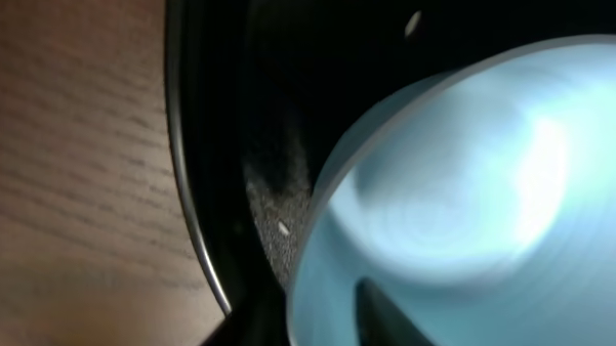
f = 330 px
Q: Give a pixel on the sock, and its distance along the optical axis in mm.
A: Not found
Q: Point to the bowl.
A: 478,197
